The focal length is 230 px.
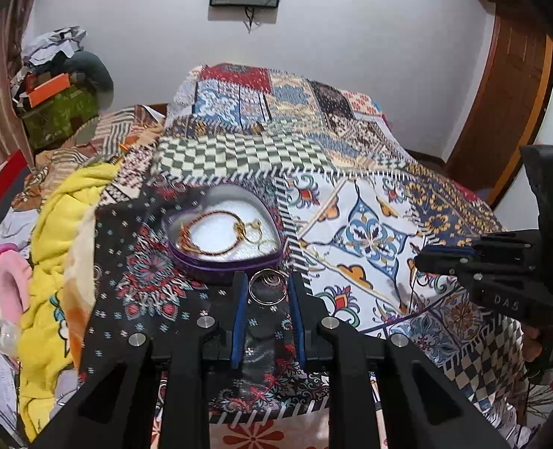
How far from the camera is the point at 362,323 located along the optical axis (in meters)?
0.180

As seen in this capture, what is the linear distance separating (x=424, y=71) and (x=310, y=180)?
1868mm

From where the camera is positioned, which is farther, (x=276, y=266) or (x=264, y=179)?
(x=264, y=179)

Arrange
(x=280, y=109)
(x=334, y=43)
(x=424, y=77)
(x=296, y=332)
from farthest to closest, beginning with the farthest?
(x=424, y=77)
(x=334, y=43)
(x=280, y=109)
(x=296, y=332)

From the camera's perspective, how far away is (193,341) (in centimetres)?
6.7

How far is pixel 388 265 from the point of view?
232 mm

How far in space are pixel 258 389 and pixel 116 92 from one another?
1.795 metres

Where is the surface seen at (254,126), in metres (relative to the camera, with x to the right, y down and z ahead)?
(-0.052, -0.242, 0.525)

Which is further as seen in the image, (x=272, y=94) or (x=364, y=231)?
(x=272, y=94)

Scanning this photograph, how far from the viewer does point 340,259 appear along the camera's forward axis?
0.744 ft

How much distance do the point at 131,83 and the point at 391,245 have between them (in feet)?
5.598

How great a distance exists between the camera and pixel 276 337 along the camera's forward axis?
159mm

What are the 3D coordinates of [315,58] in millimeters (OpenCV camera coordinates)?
(262, -1080, 1195)

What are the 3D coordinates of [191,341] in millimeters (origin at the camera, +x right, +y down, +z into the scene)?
(-29, 40, 67)

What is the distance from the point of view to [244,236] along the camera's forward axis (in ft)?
0.656

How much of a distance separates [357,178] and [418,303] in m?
0.183

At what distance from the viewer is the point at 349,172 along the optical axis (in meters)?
0.312

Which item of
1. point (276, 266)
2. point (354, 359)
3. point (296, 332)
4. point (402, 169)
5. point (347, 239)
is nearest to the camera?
point (354, 359)

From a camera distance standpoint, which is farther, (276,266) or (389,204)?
(389,204)

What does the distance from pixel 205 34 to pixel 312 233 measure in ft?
4.748

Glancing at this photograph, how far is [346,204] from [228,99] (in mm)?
482

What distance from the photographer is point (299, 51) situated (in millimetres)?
1147

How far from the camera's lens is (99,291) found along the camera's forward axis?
0.169 metres
